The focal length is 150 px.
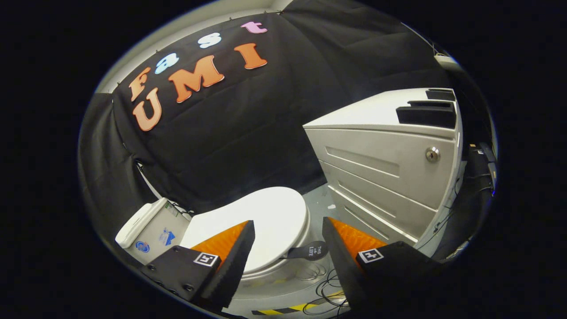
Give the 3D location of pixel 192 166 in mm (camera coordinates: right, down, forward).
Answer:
(-780, 9, 1008)

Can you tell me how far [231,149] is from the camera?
101.7 cm

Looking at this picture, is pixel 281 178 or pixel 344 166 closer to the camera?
pixel 344 166

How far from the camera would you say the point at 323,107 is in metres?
1.03

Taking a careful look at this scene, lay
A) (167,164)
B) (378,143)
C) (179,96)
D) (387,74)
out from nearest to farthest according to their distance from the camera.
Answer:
(378,143)
(387,74)
(179,96)
(167,164)

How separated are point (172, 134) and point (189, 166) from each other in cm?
34.6

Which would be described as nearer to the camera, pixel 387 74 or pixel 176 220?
pixel 176 220

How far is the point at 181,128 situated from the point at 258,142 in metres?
0.62

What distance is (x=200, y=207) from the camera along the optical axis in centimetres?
122.9

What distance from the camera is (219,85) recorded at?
2.530 ft

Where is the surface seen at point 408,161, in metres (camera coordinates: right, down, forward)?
(0.176, -0.007, 0.160)

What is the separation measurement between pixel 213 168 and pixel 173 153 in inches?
15.29

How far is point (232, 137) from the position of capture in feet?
3.21

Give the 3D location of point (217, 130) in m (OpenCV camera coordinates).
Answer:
(-0.507, -0.283, 0.926)

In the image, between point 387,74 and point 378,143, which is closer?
point 378,143

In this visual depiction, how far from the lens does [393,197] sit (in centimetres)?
23.2

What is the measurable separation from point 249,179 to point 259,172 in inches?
4.65

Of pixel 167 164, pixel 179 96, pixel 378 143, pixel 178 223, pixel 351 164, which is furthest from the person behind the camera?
pixel 167 164

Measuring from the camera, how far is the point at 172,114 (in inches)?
29.94

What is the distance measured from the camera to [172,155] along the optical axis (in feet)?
2.99

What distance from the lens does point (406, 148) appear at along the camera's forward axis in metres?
0.15

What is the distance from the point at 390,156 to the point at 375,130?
5.4 centimetres

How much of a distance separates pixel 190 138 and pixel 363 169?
1103 millimetres
